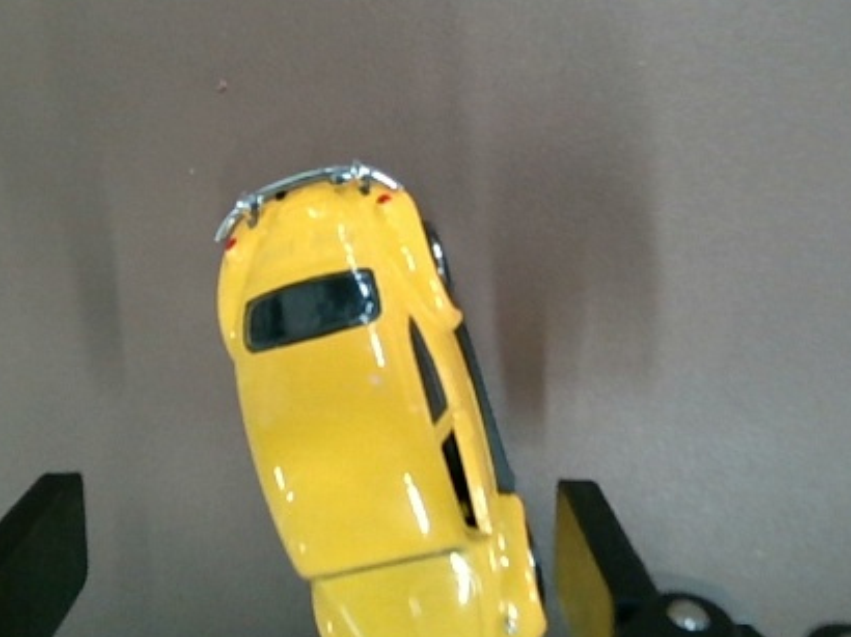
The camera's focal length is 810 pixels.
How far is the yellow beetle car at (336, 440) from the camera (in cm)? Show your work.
Physical span ≈ 4.7 cm
Edges: (255, 466), (485, 394)
Apparent span = √((485 − 255)² + (466 − 394)²) = 241 px
Distance = focal length × physical span / apparent span = 810 × 4.7 / 241 = 15.8 cm
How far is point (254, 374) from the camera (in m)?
0.150
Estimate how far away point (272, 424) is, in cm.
14.9
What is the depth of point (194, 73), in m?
0.172
